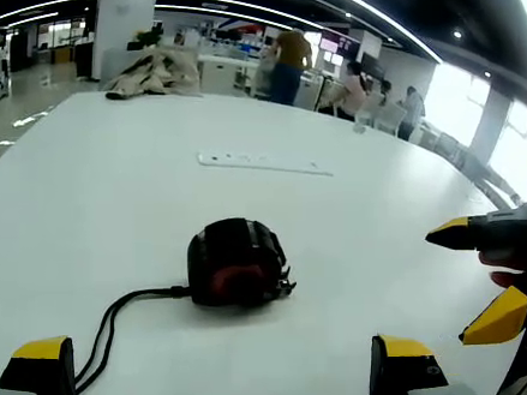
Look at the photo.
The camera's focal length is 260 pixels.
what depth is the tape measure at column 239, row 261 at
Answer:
0.199 m
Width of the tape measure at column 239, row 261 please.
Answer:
0.087 m
